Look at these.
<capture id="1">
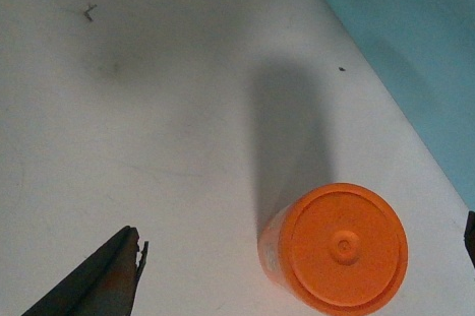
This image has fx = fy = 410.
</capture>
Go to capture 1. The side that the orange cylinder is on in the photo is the right.
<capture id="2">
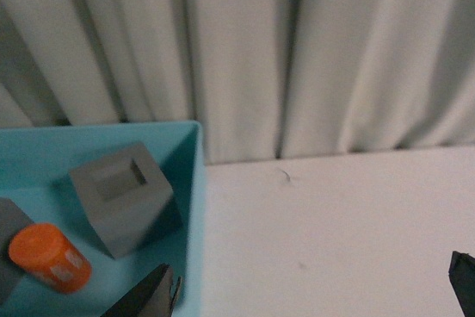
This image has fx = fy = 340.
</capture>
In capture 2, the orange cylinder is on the left.
